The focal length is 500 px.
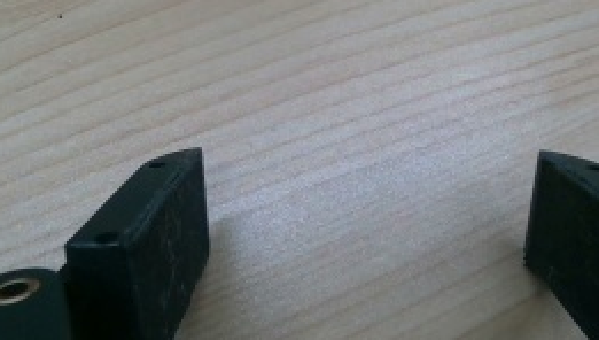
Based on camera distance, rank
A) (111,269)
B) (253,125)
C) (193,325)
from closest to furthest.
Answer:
(111,269) < (193,325) < (253,125)

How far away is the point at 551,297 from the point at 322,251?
0.048 m

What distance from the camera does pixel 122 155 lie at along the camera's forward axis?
119mm

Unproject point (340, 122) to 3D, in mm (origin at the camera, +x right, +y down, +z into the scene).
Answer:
(10, -11, 121)

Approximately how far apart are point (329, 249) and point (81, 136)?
0.066m

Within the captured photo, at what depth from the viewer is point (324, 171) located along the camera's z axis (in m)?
0.115

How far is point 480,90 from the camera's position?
124mm

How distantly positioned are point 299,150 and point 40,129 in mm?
63

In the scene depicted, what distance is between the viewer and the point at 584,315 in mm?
73

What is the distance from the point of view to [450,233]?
0.107 meters

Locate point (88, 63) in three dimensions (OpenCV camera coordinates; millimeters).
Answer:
(-55, -28, 132)

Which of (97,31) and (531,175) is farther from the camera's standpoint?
(97,31)

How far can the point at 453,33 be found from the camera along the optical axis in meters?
0.133

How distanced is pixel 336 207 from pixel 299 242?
0.011m

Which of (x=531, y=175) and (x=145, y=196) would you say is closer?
(x=145, y=196)

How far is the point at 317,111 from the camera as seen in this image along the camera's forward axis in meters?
0.123

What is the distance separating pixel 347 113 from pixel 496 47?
0.152 feet

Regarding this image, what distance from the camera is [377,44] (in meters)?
0.132

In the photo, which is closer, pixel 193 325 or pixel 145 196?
pixel 145 196

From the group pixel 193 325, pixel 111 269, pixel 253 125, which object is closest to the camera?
pixel 111 269

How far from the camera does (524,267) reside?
0.102 meters

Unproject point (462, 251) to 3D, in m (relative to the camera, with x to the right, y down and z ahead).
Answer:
(0.035, 0.017, 0.105)

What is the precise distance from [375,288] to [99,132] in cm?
7.5
